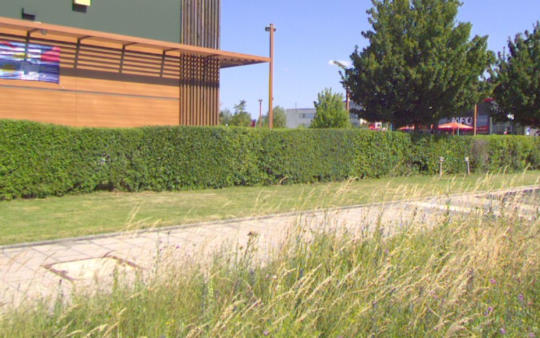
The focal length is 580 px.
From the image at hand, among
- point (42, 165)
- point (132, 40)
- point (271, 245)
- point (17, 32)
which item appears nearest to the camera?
point (271, 245)

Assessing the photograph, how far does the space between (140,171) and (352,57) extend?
10.7m

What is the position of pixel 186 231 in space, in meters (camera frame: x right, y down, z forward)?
(-1.16, 0.83, 8.15)

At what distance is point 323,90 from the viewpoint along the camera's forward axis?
43986 millimetres

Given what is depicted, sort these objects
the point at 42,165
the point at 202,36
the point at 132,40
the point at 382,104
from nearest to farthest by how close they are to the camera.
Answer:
1. the point at 42,165
2. the point at 132,40
3. the point at 382,104
4. the point at 202,36

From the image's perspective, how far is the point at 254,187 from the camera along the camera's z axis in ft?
44.5

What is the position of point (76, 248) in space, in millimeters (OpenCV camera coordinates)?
(-2235, 882, 6767)

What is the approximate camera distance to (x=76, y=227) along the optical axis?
315 inches

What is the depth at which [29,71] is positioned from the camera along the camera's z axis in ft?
53.7

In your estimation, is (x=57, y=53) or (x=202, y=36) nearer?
(x=57, y=53)

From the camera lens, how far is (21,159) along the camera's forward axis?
34.5 feet

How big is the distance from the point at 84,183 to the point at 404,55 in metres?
11.1

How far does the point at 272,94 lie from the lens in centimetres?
2376

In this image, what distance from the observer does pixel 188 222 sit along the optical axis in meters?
8.47

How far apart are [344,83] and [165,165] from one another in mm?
10334

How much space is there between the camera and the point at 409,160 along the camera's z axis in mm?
18787

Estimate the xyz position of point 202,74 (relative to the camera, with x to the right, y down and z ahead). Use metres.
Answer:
(-2.35, -3.16, 20.09)

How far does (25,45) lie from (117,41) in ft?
8.62

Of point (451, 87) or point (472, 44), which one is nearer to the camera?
point (451, 87)

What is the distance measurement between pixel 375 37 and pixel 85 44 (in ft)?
30.1

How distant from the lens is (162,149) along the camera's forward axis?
40.6 ft

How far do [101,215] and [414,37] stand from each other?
44.3 feet
